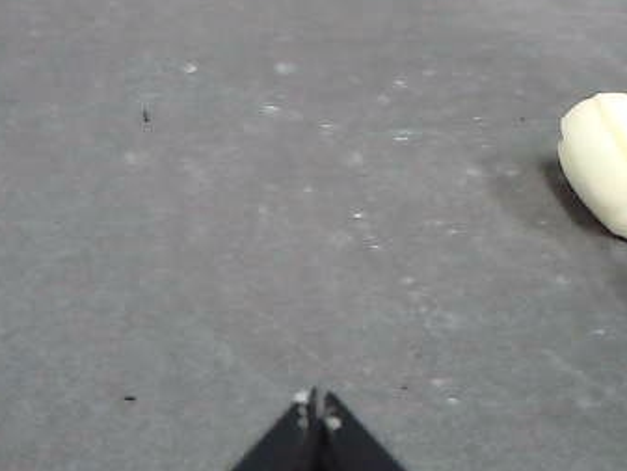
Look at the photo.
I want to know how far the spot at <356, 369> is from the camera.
12.4 inches.
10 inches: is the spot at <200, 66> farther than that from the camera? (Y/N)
Y.
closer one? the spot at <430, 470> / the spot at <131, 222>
The spot at <430, 470>.
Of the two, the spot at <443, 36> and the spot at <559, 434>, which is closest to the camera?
The spot at <559, 434>.
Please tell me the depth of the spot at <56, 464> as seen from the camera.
10.6 inches.
